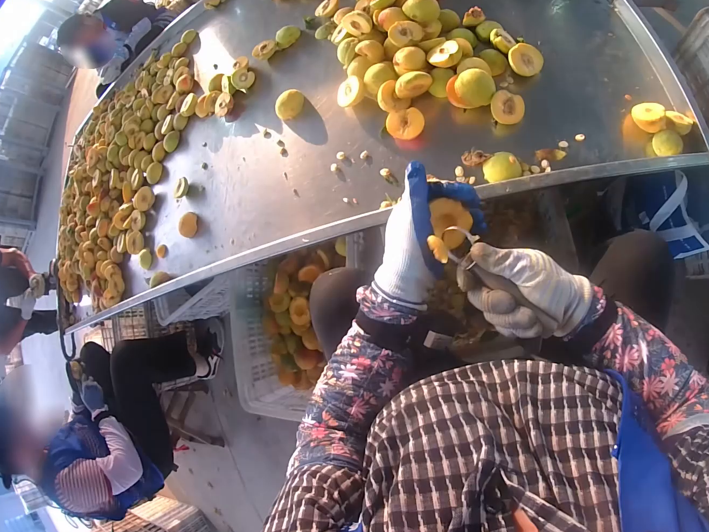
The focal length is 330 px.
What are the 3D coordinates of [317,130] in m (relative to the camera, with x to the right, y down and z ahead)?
(-0.080, -0.257, 0.596)

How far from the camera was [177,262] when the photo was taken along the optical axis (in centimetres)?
73.3

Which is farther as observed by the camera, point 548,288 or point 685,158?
point 685,158

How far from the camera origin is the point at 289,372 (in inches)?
34.29

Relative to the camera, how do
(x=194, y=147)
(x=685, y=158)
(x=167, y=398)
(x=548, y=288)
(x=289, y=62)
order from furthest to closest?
(x=167, y=398) → (x=194, y=147) → (x=289, y=62) → (x=685, y=158) → (x=548, y=288)

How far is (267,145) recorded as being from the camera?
64.2 cm

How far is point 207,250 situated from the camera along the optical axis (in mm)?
688

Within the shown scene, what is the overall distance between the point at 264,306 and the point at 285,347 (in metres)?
0.13

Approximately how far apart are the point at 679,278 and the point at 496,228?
1.978 feet

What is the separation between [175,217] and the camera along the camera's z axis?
2.455 ft

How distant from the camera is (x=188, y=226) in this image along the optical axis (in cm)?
70.0

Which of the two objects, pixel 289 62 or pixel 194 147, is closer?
pixel 289 62

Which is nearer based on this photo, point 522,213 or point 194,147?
point 522,213

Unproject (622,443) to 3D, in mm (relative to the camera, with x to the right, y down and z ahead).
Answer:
(189, 130, 154)

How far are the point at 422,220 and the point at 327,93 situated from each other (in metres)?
0.43

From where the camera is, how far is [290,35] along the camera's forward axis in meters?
0.64

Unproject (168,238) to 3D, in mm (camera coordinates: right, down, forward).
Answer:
(-484, -75, 753)

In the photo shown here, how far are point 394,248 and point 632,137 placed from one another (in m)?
0.47

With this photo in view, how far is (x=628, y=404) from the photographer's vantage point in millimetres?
189

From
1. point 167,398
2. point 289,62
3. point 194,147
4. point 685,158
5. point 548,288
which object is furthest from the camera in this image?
point 167,398

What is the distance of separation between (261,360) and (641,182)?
1.07 meters

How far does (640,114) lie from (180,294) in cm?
130.9

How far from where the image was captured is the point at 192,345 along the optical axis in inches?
46.58
